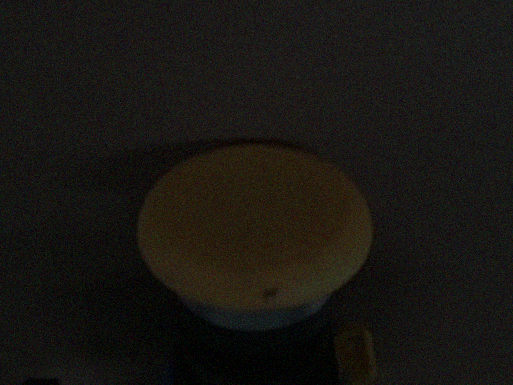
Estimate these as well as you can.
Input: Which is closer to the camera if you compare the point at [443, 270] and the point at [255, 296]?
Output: point at [255, 296]
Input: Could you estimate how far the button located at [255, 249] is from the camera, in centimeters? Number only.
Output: 10.8
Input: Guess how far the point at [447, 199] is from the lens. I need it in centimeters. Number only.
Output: 13.6
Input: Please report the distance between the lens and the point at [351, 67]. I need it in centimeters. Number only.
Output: 12.0
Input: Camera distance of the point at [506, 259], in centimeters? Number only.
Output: 14.6
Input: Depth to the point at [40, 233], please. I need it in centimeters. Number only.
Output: 13.6
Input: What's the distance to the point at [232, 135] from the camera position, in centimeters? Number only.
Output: 12.6
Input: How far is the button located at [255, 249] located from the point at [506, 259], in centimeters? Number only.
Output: 6.4
